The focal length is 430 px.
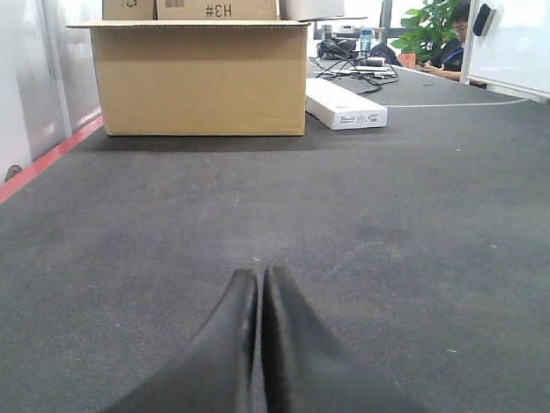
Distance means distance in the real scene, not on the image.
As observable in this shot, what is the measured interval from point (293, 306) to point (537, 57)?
1.61m

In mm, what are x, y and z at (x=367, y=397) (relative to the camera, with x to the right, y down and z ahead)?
(13, 27, 65)

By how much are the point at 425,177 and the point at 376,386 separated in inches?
27.98

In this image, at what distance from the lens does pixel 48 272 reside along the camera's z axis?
1.518 ft

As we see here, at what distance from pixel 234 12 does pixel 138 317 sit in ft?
2.37

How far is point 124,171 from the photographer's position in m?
0.76

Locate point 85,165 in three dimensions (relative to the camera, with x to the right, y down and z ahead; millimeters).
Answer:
(-347, -75, 792)

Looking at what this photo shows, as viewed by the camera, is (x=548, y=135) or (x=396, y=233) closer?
(x=396, y=233)

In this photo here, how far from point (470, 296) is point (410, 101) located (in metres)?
1.07

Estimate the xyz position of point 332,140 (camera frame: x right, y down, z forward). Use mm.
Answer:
(126, -144, 957)

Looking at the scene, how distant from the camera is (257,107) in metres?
0.96

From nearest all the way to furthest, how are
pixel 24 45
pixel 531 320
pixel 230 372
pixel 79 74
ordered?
1. pixel 230 372
2. pixel 531 320
3. pixel 24 45
4. pixel 79 74

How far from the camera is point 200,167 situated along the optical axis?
790 millimetres

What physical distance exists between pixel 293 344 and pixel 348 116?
1.00 metres

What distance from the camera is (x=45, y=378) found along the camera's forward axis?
1.086 feet

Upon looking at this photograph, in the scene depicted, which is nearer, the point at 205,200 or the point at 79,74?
the point at 205,200

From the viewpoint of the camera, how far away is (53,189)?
0.68 m

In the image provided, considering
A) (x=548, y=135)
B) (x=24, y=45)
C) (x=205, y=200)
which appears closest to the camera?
(x=205, y=200)

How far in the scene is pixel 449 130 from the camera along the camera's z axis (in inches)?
41.17

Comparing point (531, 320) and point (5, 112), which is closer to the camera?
point (531, 320)

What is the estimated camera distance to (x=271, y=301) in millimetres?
101

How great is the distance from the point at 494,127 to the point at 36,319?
1.04m

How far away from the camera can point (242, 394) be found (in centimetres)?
6.6
